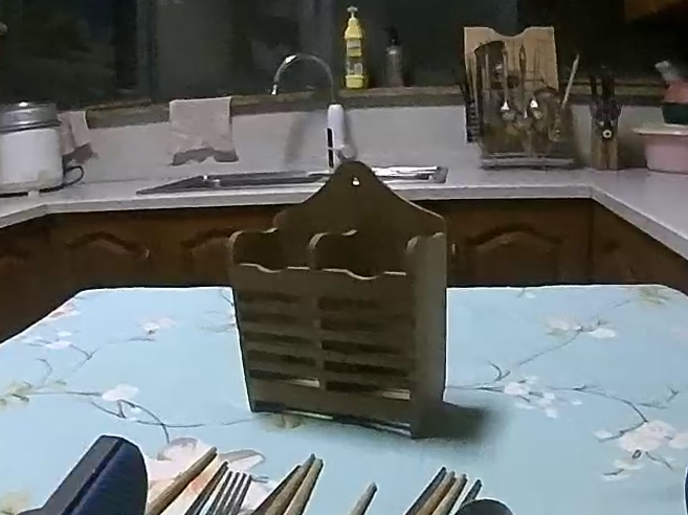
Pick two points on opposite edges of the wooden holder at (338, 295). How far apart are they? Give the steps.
Real size ≈ 18.9 cm
Edge pixels: (334, 417), (340, 166)
Apparent size = √((340 − 334)² + (417 − 166)²) = 251 px
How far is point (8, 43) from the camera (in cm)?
215.7
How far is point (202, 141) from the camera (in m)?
2.030
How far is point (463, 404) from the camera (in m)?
0.481
